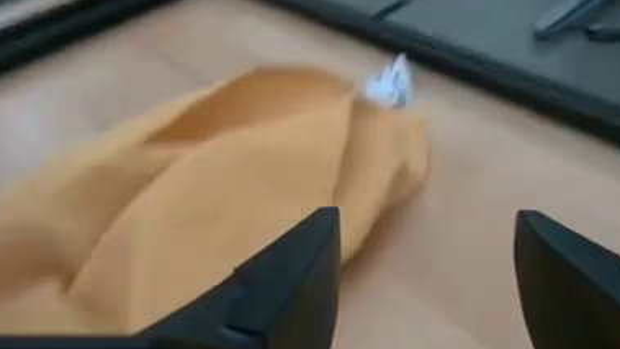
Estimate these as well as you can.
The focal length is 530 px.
What forward advance puts the fingertips level with the cloth at pixel x=138, y=218?

~11.8 cm

Gripper needs to go left or right to reach the cloth at pixel x=138, y=218?

Left

